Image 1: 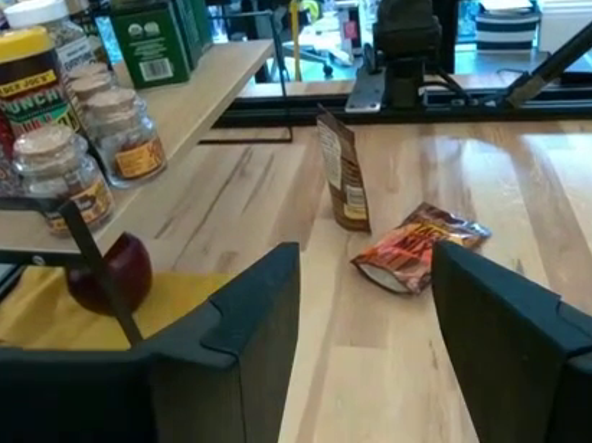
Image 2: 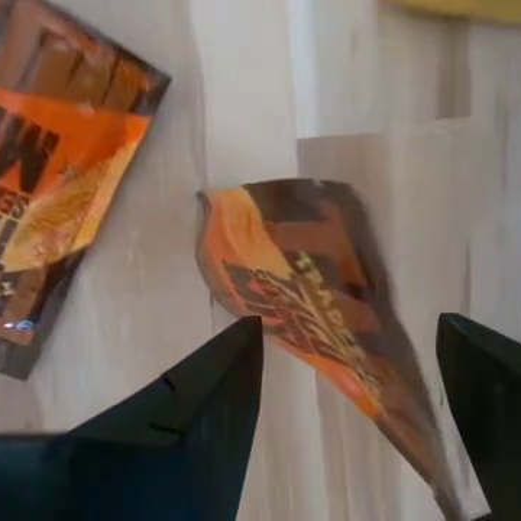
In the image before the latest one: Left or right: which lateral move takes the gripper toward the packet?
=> Right
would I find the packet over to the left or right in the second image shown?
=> Left
